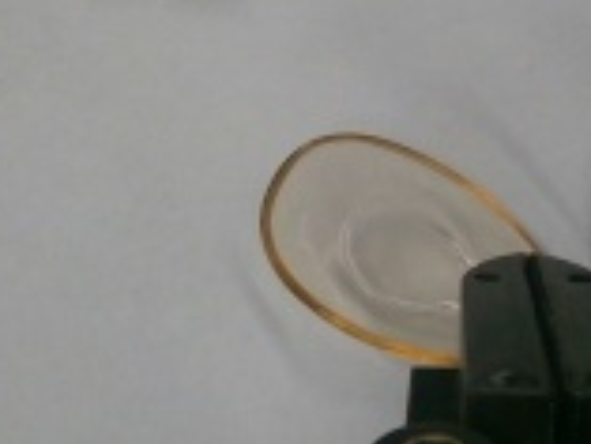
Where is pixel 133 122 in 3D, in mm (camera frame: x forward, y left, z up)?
(142, 26, 16)

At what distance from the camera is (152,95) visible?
143 mm

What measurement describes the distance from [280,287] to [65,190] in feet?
0.13

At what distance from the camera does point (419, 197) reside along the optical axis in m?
0.12

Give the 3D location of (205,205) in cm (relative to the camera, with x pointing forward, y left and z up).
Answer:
(13.2, 1.3, 0.2)

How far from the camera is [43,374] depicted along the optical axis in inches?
4.99

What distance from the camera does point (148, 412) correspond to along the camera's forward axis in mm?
120

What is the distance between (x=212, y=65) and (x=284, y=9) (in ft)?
0.05

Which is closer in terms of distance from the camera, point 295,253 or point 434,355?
point 434,355

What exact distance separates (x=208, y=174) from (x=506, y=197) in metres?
0.05

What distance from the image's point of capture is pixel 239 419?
117mm

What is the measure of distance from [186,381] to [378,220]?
0.04 m

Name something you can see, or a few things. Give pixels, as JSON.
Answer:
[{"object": "clear plastic spoon", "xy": [374, 250]}]

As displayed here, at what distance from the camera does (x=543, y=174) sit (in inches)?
4.72

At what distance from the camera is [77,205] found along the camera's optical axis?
0.14 metres

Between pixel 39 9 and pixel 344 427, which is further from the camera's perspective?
pixel 39 9

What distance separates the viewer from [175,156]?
0.450 ft

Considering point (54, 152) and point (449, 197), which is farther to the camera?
point (54, 152)
